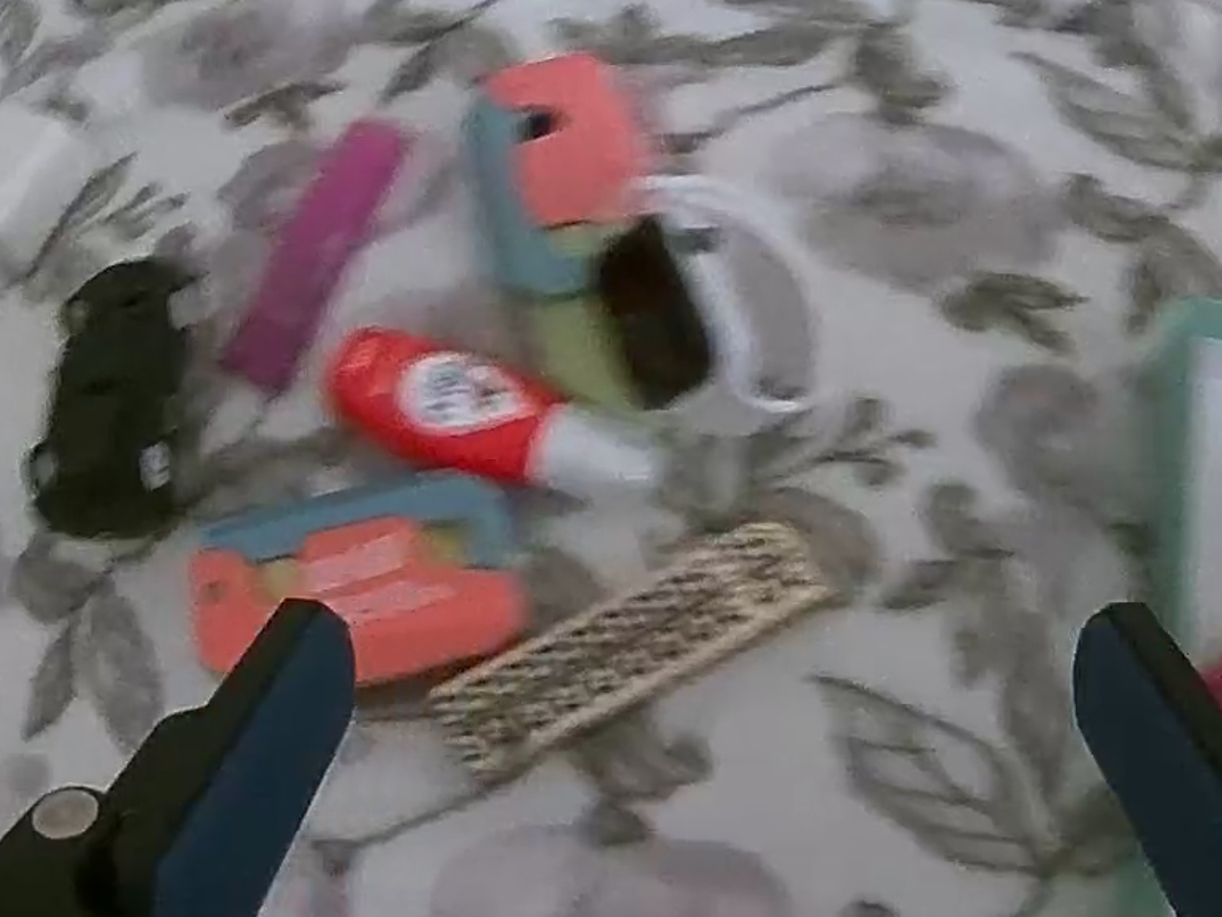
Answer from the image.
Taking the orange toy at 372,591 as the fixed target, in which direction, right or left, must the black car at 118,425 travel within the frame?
Right.

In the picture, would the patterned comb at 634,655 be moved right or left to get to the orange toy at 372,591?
Left.

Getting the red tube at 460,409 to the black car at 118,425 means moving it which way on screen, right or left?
Left.

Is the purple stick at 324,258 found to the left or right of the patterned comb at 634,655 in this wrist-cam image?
Left.

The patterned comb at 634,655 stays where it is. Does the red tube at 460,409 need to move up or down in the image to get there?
Down.

